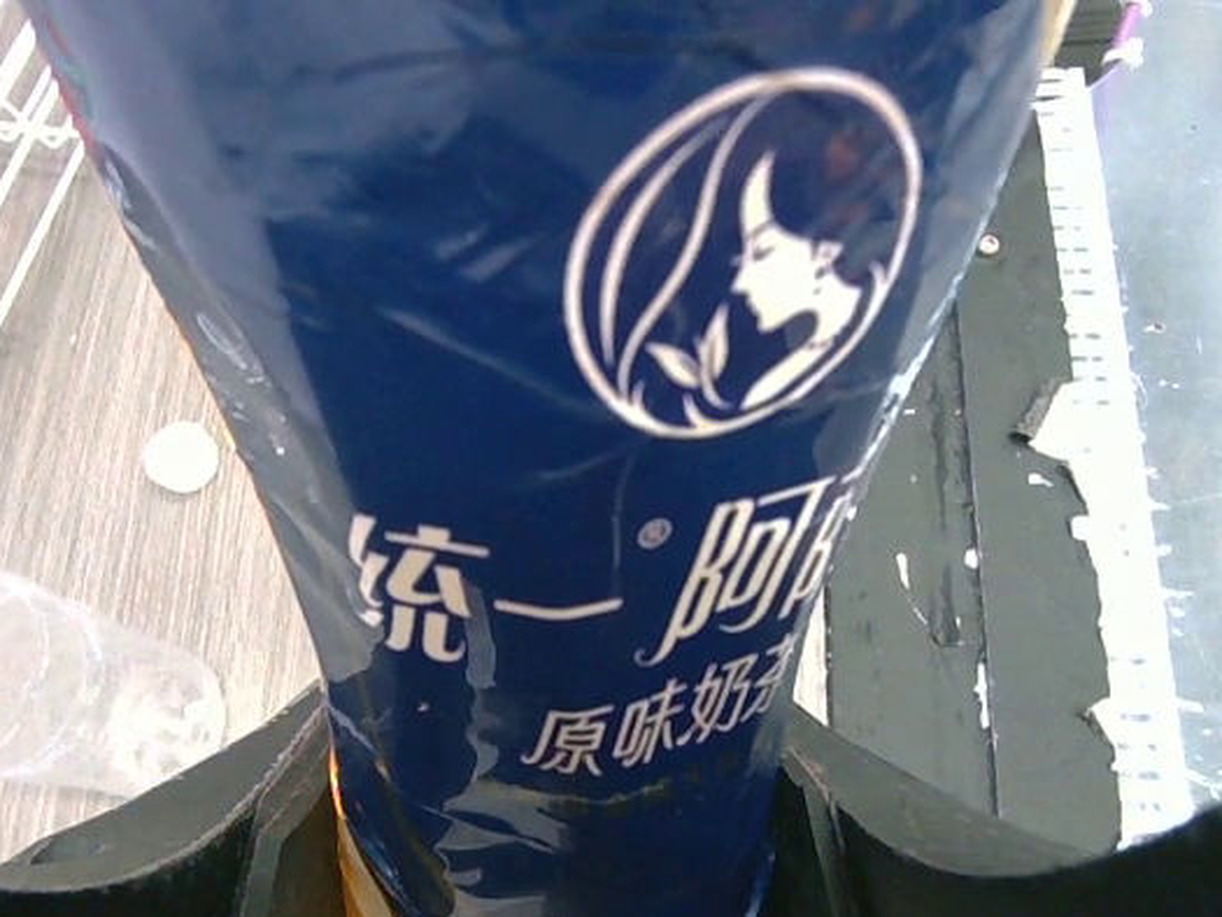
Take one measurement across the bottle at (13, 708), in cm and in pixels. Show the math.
Physical size: about 6.1 cm
Endpoints: (3, 775), (34, 585)
Apparent size = sqrt((34 - 3)^2 + (775 - 585)^2) = 193 px
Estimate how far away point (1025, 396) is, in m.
0.384
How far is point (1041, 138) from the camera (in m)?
0.423
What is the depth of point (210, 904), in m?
0.075
